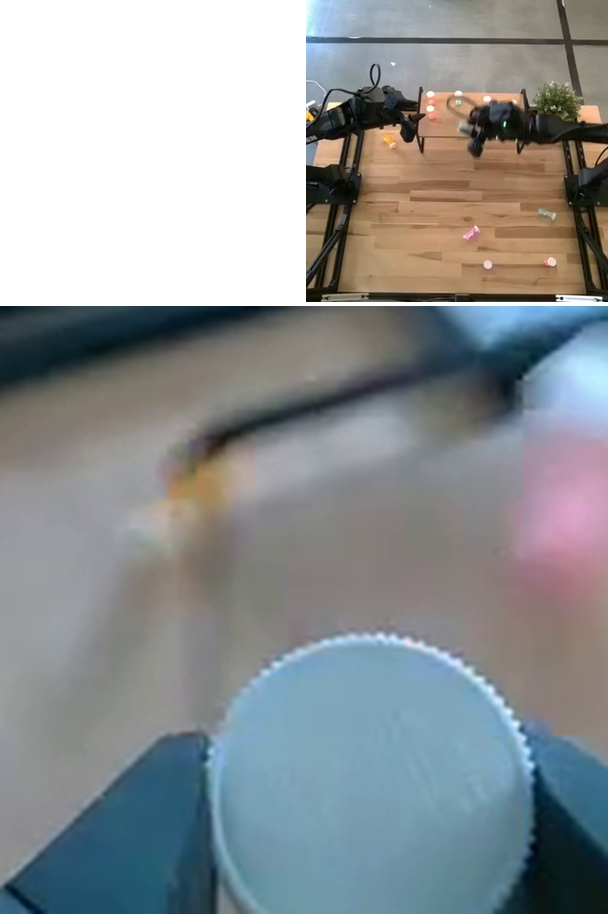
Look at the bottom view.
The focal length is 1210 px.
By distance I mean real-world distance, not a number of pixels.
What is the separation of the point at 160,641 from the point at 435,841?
1.315 ft

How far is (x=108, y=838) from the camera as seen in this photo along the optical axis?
0.08m

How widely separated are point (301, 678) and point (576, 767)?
0.02 metres

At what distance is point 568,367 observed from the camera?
0.28 m

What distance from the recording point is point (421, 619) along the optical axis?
0.31 metres

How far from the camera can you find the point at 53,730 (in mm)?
459

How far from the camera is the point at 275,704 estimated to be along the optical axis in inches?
3.83

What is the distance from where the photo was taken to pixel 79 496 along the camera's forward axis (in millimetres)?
540

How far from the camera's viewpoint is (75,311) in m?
0.61

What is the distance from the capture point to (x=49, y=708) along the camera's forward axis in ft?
1.53

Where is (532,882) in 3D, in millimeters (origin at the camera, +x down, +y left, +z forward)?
(21, -17, 93)

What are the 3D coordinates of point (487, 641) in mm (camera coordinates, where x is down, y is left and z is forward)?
(8, -46, 305)

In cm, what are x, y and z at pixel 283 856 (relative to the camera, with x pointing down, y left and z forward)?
(1.9, 0.2, 9.4)

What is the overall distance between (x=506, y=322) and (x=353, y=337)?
77 millimetres

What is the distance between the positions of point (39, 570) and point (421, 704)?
43.1 centimetres

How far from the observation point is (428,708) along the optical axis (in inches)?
3.82

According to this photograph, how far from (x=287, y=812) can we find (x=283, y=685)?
10 mm
